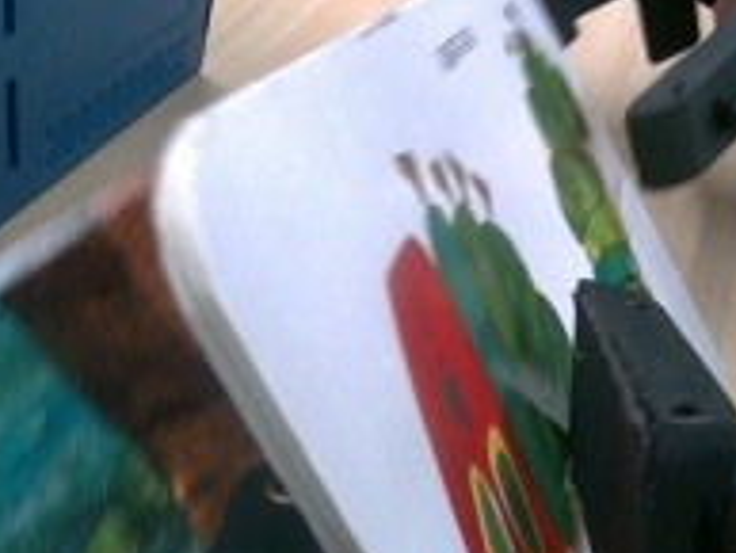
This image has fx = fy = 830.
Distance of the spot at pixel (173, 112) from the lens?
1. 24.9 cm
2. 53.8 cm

1. 24.9 cm

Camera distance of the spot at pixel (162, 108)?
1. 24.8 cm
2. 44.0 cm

1. 24.8 cm

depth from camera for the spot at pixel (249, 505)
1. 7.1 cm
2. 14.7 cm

1. 7.1 cm

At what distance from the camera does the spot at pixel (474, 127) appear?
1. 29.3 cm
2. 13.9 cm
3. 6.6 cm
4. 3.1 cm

2. 13.9 cm

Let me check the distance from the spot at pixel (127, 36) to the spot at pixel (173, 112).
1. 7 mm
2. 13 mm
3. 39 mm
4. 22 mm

3. 39 mm

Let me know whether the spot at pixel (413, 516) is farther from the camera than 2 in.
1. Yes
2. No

1. Yes

